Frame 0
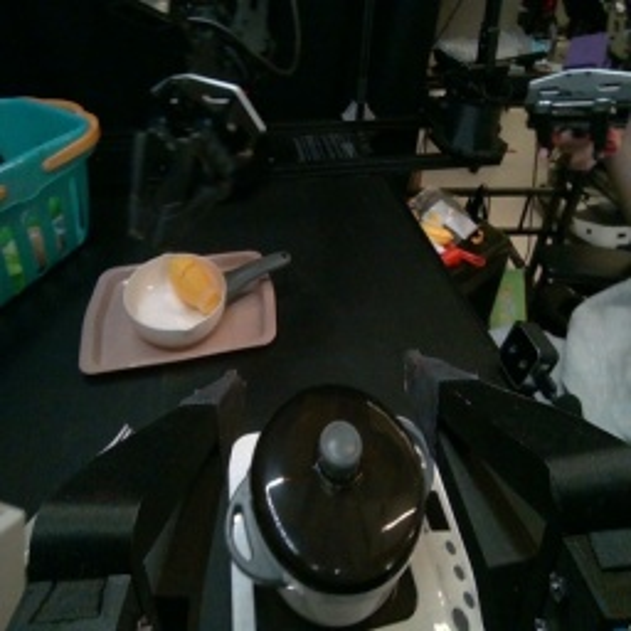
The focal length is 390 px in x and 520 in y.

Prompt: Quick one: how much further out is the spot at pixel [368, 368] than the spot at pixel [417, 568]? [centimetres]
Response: 15.9

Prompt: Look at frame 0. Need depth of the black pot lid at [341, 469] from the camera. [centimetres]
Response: 22.9

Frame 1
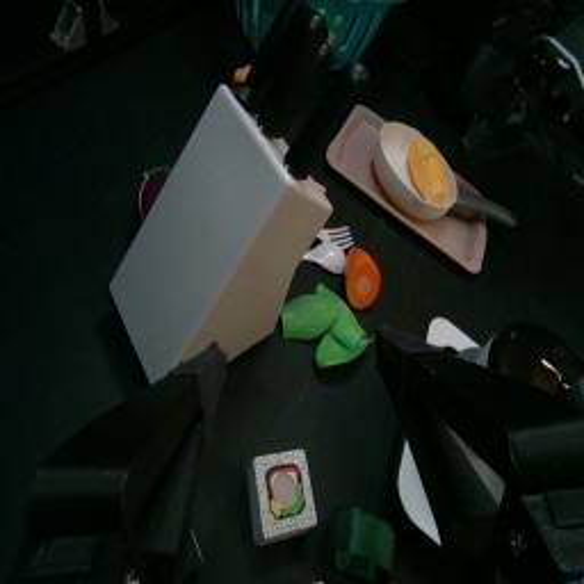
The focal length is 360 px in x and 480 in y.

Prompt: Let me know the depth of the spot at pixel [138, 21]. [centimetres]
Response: 43.3

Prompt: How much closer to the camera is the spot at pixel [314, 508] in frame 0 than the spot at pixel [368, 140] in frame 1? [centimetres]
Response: 27.0

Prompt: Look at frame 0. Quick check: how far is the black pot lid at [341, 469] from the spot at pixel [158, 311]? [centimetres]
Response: 32.8

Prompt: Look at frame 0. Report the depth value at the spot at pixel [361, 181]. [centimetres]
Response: 70.4

